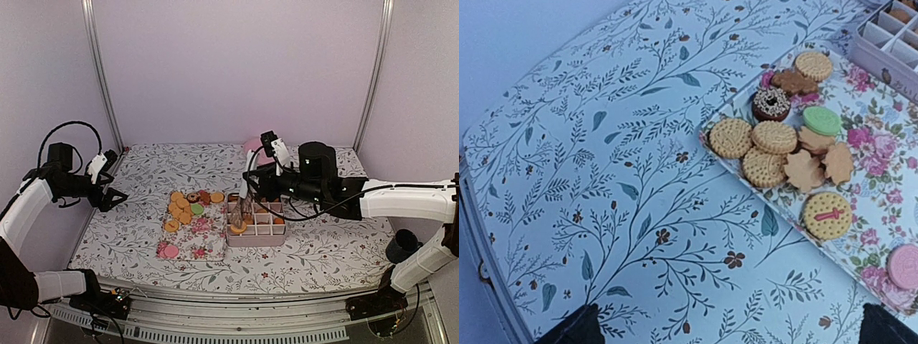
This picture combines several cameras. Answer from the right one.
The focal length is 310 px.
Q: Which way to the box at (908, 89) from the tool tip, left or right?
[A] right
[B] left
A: A
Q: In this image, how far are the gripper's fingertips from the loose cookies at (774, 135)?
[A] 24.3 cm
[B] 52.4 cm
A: A
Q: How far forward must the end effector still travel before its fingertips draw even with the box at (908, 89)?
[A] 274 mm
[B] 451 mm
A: A
